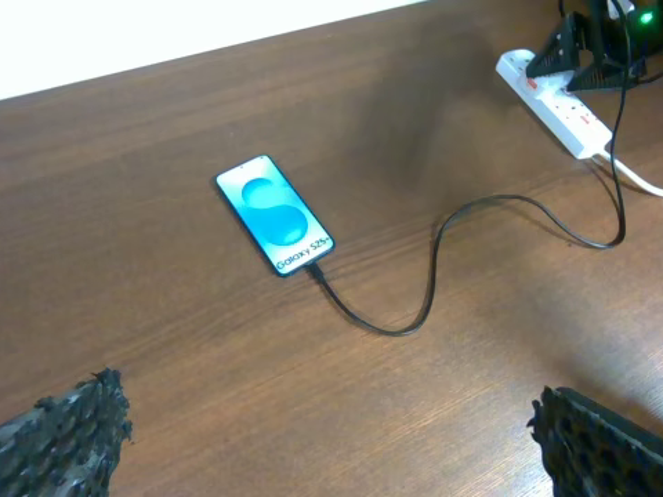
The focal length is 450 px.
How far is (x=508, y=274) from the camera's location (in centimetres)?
52.8

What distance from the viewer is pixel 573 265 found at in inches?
21.34

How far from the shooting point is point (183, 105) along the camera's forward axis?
607 millimetres

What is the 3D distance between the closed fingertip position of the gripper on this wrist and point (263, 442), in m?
0.36

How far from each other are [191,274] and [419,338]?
25.6 cm

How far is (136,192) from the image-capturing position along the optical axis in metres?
0.53

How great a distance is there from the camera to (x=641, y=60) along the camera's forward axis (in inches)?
20.98

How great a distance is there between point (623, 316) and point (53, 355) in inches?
24.31

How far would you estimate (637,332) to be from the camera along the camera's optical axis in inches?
19.93

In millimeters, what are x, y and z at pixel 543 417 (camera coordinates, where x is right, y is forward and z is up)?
(45, 94, -36)

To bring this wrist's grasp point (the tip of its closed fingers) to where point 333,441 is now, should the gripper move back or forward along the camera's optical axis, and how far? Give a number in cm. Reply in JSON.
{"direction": "forward", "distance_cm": 32.6}

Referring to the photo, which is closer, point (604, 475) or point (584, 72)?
point (604, 475)

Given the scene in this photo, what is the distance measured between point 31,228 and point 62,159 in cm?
9.8

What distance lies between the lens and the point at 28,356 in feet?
1.42

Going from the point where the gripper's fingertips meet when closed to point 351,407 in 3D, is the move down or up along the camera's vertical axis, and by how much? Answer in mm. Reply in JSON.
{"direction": "down", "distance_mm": 122}

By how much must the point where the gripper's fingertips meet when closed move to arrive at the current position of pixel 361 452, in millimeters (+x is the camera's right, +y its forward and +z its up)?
(27, 324, -157)

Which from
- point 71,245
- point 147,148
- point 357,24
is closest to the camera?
point 71,245

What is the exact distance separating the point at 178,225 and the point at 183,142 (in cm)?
12.4

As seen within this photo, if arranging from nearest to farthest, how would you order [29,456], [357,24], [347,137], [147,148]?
[29,456] < [147,148] < [347,137] < [357,24]

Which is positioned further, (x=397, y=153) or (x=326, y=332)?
(x=397, y=153)

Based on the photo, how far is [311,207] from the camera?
1.795 feet

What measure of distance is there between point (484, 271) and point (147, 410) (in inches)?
15.32

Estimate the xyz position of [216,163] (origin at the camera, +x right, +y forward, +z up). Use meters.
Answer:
(-0.144, 0.565, 0.106)

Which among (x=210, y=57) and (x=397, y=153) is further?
(x=210, y=57)

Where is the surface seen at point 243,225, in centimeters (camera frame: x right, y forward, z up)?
(-10.2, 52.5, 2.7)

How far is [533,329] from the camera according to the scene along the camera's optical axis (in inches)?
19.52

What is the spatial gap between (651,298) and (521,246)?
16.6cm
